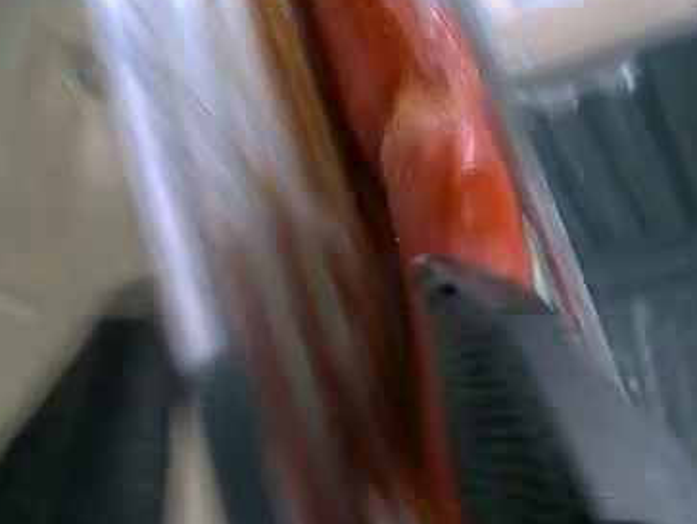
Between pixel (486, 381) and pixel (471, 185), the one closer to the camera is pixel (486, 381).
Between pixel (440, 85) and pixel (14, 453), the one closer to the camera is pixel (14, 453).
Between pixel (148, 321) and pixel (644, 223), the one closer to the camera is pixel (148, 321).
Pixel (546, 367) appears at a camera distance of 7.4 cm.
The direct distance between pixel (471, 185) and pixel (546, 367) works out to 4.6 cm.
